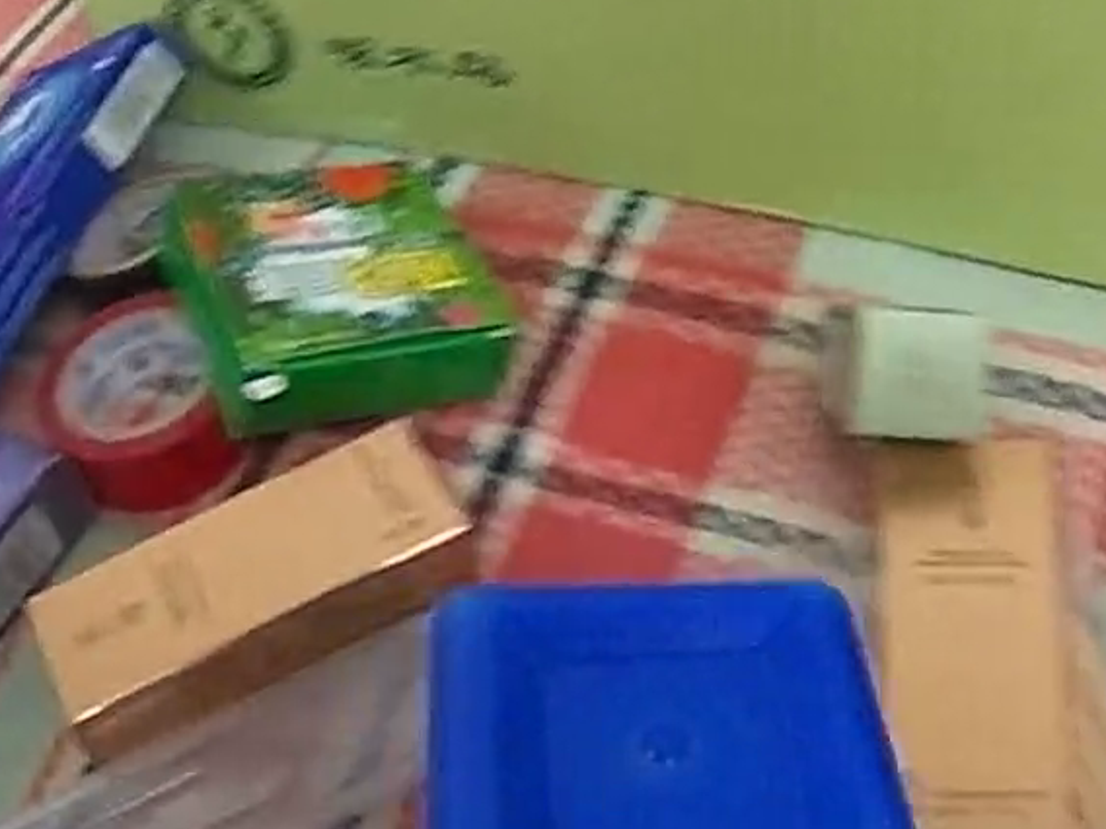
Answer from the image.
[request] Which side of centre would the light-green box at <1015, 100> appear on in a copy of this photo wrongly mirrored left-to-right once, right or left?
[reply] Left
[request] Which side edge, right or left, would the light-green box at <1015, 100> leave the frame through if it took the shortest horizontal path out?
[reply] Right
